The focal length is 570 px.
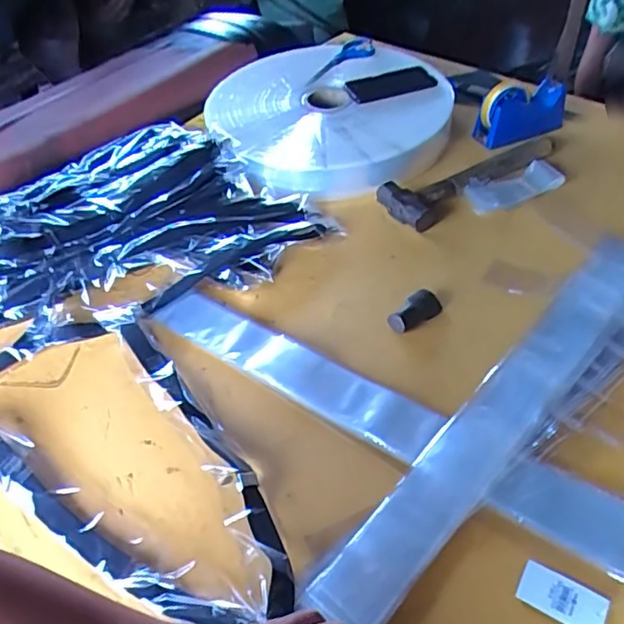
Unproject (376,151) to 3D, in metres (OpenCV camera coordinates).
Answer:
(0.104, -0.262, 0.926)

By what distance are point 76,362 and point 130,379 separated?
0.309 ft

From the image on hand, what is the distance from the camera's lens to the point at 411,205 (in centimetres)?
87.7

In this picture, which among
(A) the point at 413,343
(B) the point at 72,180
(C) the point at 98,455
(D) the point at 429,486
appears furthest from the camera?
(B) the point at 72,180

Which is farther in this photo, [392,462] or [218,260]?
[218,260]

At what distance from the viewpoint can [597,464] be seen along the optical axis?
0.59 m

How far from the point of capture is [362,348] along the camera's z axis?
72.4 cm

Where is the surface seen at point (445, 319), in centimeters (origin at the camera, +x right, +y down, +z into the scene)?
(17.8, 0.9, 75.9)

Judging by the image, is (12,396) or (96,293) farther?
(96,293)

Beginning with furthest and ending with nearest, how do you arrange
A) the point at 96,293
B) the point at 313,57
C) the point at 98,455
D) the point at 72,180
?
the point at 313,57 → the point at 72,180 → the point at 96,293 → the point at 98,455

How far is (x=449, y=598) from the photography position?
1.685 feet

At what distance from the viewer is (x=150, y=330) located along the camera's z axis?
0.78 m

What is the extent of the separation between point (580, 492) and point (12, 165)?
989 millimetres

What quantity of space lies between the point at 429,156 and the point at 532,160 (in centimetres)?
16.7

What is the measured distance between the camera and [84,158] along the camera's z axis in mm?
955

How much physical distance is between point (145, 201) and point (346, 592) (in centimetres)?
62.7

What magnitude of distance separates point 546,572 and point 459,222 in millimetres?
513

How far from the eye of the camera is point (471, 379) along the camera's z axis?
70.9 centimetres

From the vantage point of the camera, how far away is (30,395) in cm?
71.6

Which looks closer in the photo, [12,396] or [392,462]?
[392,462]

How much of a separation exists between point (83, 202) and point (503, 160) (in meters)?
0.68

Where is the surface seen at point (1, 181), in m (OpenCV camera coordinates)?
(-0.538, -0.226, 0.986)

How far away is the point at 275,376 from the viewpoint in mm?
709
